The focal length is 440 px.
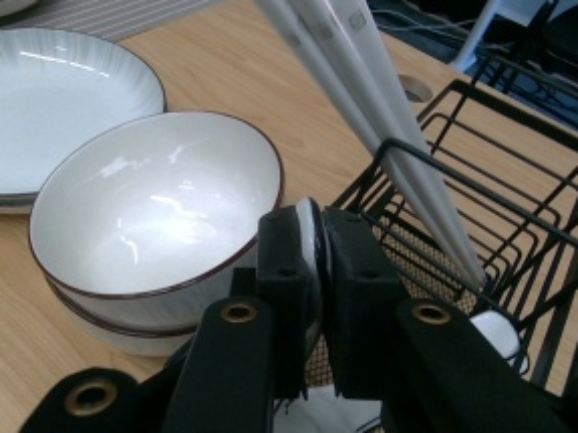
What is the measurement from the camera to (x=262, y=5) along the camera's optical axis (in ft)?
0.35

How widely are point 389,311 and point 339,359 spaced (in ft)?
0.05

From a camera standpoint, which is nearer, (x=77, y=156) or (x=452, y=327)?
(x=452, y=327)

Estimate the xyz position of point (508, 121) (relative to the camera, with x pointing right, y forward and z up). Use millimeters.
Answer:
(224, 462, 97)

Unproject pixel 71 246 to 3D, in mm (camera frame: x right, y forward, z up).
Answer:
(-100, 196, -14)

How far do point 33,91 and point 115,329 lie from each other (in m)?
0.25

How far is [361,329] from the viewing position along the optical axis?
0.08m

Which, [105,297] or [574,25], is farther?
[574,25]

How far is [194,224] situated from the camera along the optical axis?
22.8 centimetres

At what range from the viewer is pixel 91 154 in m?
0.22

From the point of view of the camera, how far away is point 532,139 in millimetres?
448

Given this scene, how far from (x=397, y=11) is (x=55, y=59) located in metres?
2.04

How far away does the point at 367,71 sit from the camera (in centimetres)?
13.0

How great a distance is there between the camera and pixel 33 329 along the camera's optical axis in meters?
0.23

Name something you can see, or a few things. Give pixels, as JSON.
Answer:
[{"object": "white spoon handle", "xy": [309, 248]}]

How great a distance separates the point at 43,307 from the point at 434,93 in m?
0.41

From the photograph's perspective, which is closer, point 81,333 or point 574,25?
point 81,333

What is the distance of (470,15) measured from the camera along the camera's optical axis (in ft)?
6.59
